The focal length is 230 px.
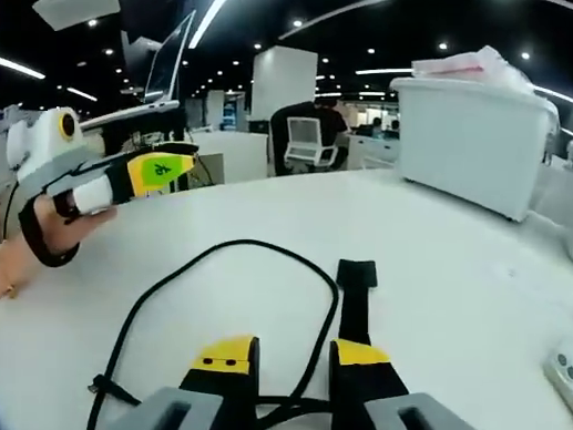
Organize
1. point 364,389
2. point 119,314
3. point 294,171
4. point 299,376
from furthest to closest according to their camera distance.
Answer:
point 294,171, point 119,314, point 299,376, point 364,389

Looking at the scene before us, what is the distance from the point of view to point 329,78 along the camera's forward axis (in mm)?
5015

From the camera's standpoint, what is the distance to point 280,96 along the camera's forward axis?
4434 millimetres

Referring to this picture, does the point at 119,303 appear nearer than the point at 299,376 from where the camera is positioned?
No

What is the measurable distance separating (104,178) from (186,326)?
0.121 metres

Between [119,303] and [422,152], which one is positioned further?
[422,152]

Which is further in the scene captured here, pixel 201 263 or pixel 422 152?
pixel 422 152

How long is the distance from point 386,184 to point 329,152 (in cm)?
255.1

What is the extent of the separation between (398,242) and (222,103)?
568.9 cm

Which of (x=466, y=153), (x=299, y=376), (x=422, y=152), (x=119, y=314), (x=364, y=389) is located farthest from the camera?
(x=422, y=152)

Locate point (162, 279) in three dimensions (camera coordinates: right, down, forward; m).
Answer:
(-0.110, 0.055, 0.180)

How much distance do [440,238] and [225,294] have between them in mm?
276

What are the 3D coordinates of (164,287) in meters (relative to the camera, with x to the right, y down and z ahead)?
(-0.107, 0.061, 0.177)

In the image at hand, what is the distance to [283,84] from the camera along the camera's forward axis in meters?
4.364

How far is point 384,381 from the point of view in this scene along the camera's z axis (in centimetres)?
6.3

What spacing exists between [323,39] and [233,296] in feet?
16.650

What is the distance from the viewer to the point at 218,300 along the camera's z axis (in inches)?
6.62

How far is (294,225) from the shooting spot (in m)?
0.299

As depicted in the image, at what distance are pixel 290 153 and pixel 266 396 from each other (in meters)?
3.103

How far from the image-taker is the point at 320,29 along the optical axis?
3281 millimetres

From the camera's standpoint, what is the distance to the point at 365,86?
15.399 feet

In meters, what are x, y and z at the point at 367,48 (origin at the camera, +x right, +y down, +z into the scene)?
(1.604, -3.503, 3.745)

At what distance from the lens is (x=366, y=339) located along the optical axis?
0.129m
